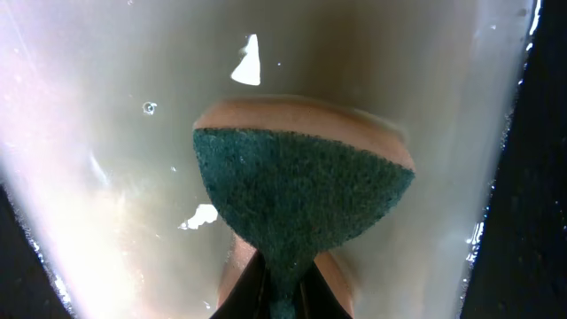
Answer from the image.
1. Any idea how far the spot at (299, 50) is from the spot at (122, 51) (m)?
0.052
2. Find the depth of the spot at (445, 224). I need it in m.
0.103
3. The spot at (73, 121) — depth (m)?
0.094
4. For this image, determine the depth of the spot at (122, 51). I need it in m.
0.084
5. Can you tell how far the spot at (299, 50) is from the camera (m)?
0.081
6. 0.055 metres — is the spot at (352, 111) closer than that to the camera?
No.
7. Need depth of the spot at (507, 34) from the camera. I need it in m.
0.077
